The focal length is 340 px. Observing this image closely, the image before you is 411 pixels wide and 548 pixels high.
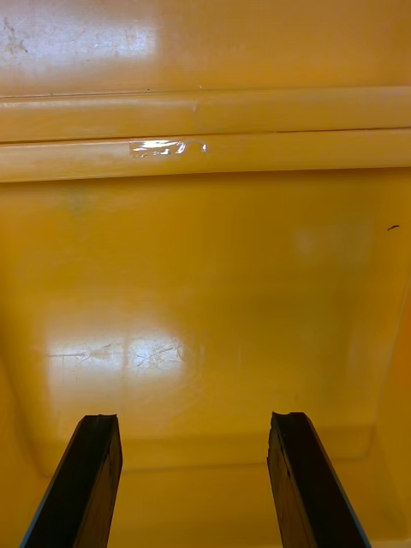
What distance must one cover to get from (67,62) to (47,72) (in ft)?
0.040

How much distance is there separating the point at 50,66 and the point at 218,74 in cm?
9.0

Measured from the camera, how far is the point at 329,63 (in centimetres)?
18.1

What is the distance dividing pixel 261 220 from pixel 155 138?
0.102 meters

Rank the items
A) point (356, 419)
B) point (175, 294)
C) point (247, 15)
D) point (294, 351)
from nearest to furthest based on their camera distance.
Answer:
point (247, 15)
point (175, 294)
point (294, 351)
point (356, 419)

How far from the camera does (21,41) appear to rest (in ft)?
0.568

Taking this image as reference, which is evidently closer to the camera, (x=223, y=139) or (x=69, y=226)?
(x=223, y=139)

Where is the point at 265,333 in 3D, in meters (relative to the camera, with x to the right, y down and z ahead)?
(0.050, 0.050, 0.249)

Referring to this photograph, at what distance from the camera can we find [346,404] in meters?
0.280

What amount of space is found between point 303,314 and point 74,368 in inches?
6.94

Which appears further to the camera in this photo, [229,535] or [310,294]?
[229,535]

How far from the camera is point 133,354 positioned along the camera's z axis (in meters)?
0.252

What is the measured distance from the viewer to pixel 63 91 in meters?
0.183

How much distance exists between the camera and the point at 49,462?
294mm

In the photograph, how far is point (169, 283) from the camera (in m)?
0.230

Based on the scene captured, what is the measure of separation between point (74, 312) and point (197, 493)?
0.193m

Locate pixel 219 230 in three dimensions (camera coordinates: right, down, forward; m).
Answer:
(0.014, -0.022, 0.216)

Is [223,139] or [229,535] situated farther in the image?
[229,535]

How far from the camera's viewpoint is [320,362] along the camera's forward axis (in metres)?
0.262

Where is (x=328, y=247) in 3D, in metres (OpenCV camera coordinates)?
(0.087, -0.012, 0.224)

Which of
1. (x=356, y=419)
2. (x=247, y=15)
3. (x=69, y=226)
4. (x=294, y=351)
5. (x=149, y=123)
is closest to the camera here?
(x=149, y=123)

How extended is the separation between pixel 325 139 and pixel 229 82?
77 millimetres

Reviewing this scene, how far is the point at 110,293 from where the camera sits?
0.759 feet
